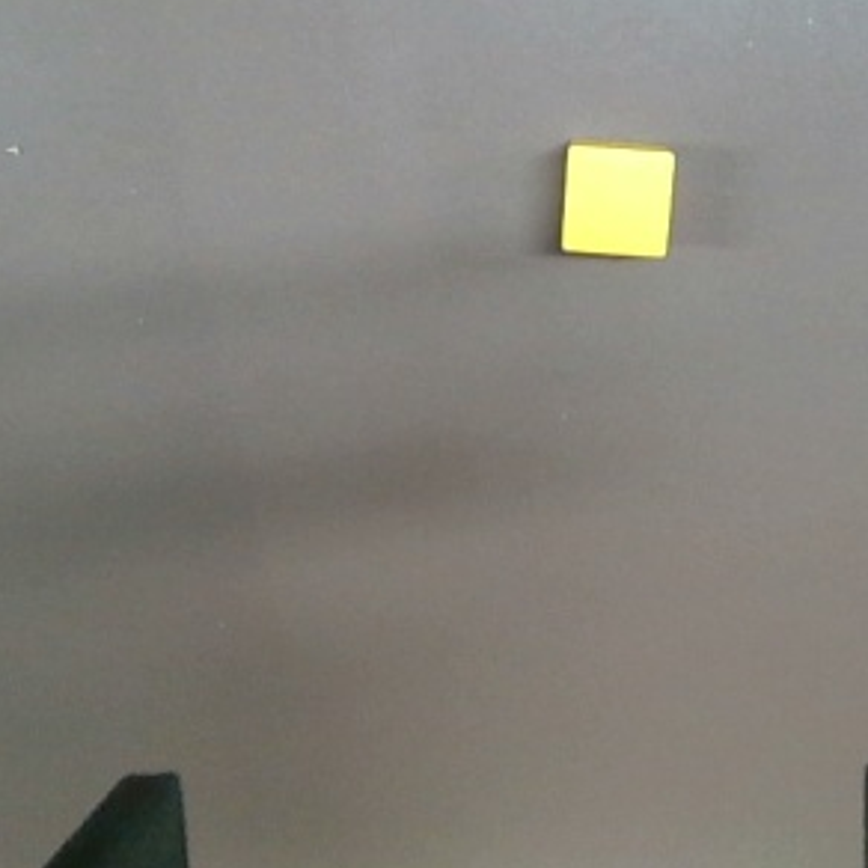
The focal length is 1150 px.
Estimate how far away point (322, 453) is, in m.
0.612
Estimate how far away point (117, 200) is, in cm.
57.6
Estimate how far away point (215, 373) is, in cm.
60.0
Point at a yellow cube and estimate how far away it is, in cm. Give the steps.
Pixel: (616, 203)
Edge pixels: (613, 258), (621, 145)
Apparent size = sqrt((621 - 613)**2 + (258 - 145)**2) = 113 px
Real size ~ 5.2 cm
Depth = focal length * real size / apparent size = 1150 * 5.2 / 113 = 52.9 cm
